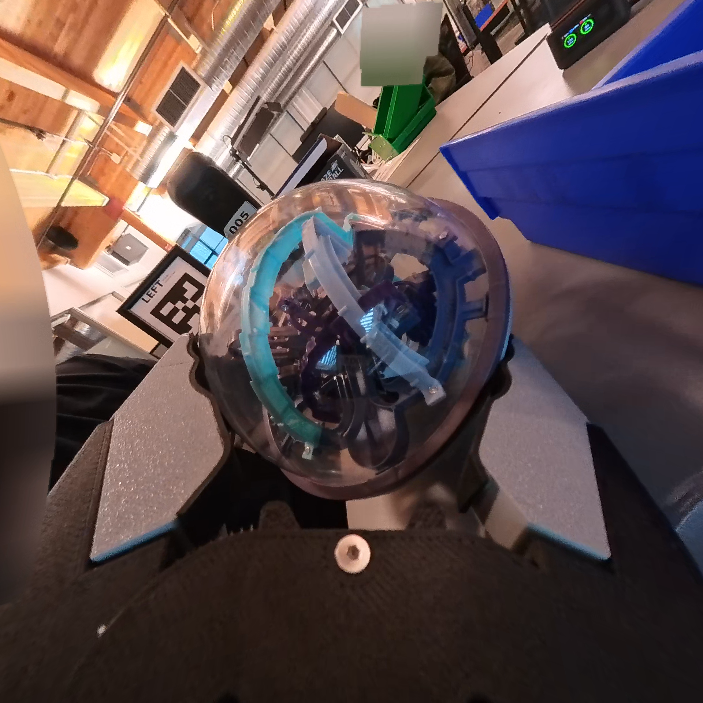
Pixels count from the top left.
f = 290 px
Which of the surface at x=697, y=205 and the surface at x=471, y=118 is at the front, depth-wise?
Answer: surface at x=697, y=205
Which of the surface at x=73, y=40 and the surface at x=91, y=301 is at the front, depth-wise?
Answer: surface at x=73, y=40
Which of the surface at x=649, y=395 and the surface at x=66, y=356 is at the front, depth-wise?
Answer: surface at x=649, y=395
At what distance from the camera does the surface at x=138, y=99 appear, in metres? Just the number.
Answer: 4.06
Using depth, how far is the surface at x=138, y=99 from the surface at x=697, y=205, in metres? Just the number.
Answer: 6.05
